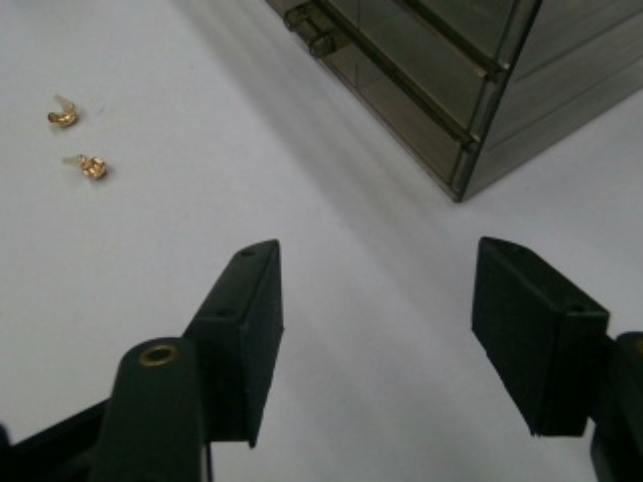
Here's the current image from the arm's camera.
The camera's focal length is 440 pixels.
(1) Find the distance between the box at column 479, row 81 and the point at column 617, row 229.
Solution: about 97 mm
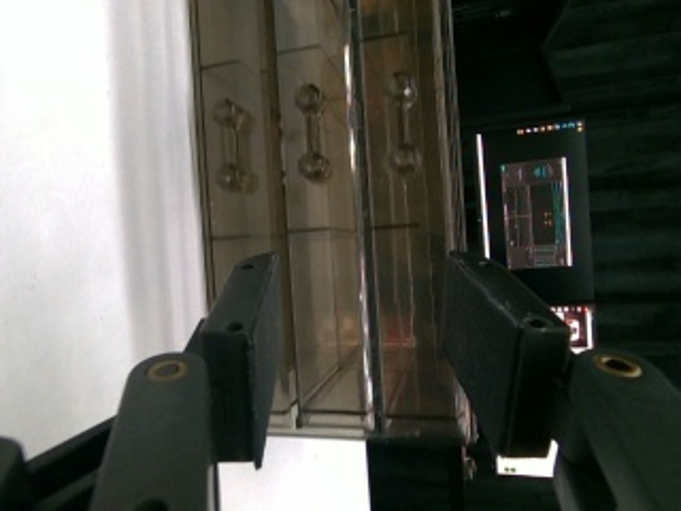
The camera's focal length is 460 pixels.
(2) Find the distance between the lit screen at column 535, row 213 and the point at column 639, row 73.
Solution: about 700 mm
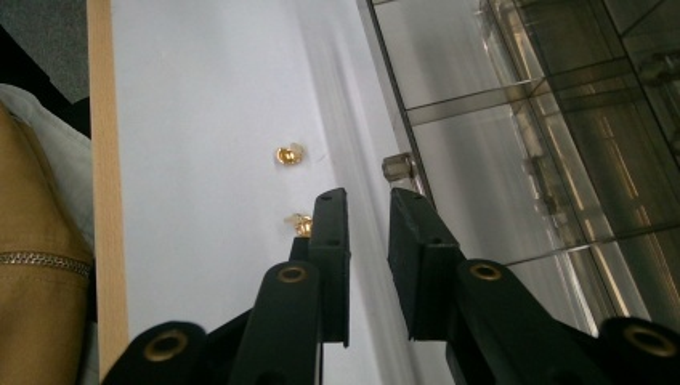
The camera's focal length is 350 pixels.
(3) Find the distance between the point at column 671, row 103 and the point at column 159, row 228.
Solution: about 218 mm
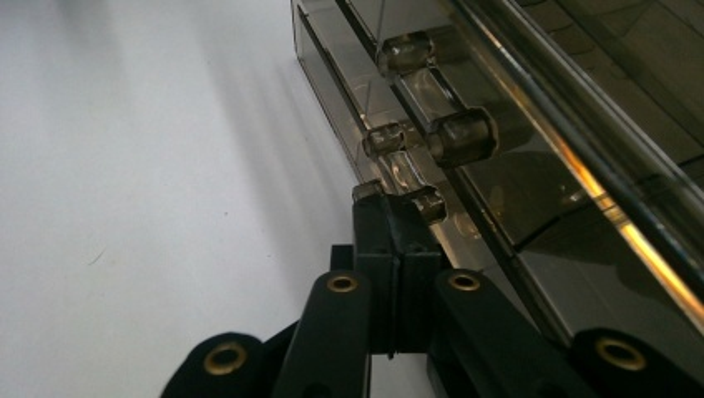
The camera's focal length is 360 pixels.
(4) Find the distance between the lowest handle at column 432, row 206 and the point at column 497, row 186.
Solution: about 15 mm
